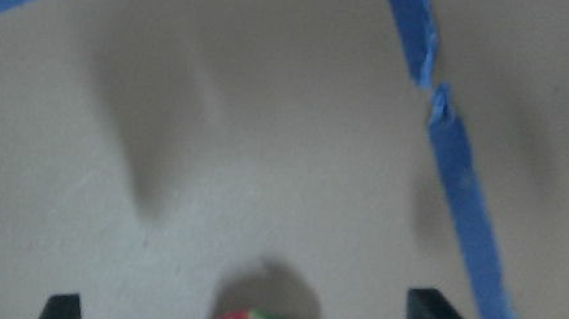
**Seen from the wrist camera, should the robot steer its gripper left or right to approach the blue tape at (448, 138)?**
right

**Is a small rightward camera yaw a good way to centre the blue tape?**
yes

